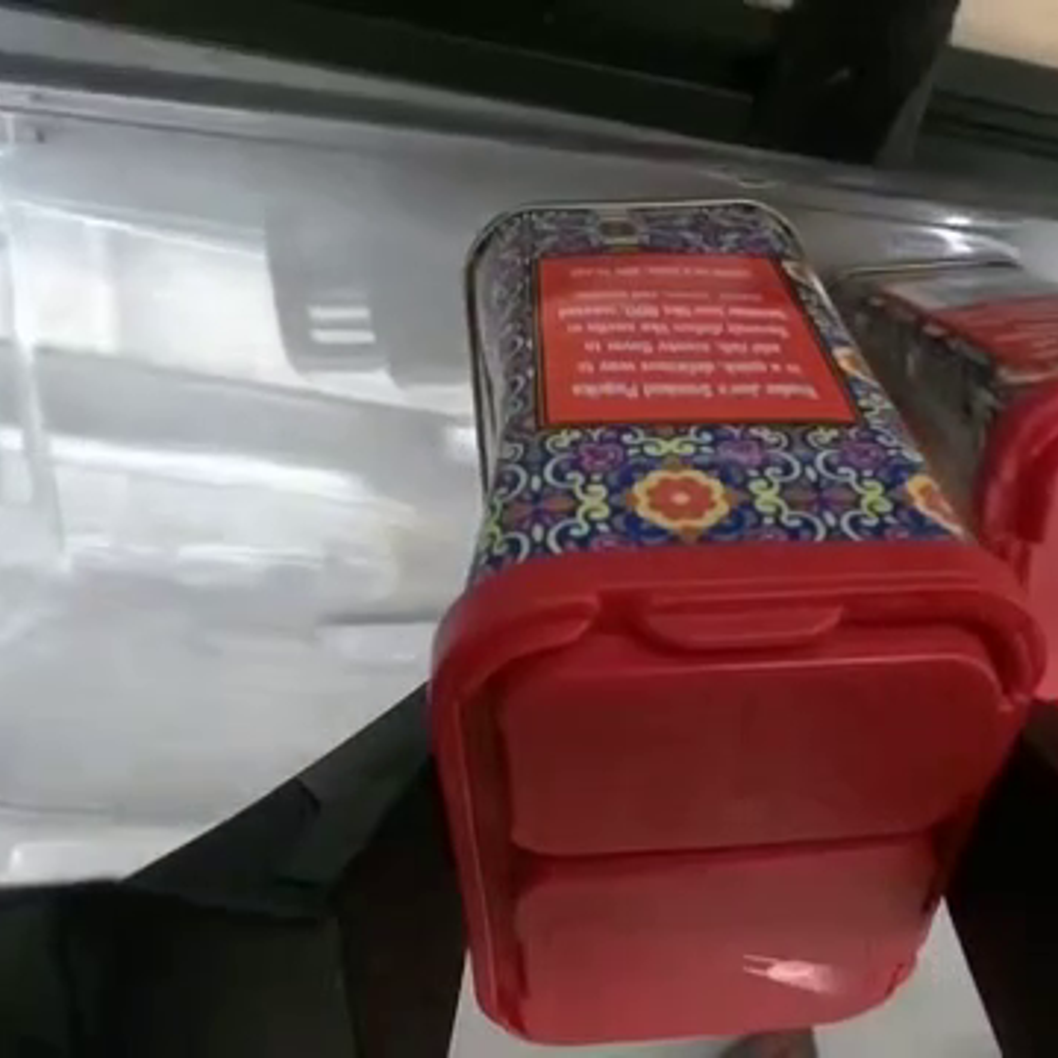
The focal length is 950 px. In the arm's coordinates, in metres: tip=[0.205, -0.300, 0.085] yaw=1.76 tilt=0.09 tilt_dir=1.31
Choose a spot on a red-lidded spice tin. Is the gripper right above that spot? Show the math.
Red-lidded spice tin: pixel (692, 621)
Where the gripper would land: (706, 694)
Gap right in the picture ~ -0.008 m
Gap up in the picture ~ 0.029 m
Picture right, in the arm's axes = (cos(yaw), sin(yaw)) = (cos(1.76), sin(1.76)) = (-0.188, 0.982)
Picture up, in the arm's axes = (-sin(yaw), cos(yaw)) = (-0.982, -0.188)
Move = gap right * picture right + gap up * picture up = -0.008 * (-0.188, 0.982) + 0.029 * (-0.982, -0.188) = (-0.027, -0.013) m
Target = tip + move = (0.205, -0.300) + (-0.027, -0.013) = (0.178, -0.313) m
Distance to move = sqrt((-0.027)**2 + (-0.013)**2) = 0.030 m
Lined up (within 0.02 m)? 0.030 >= 0.02, so no
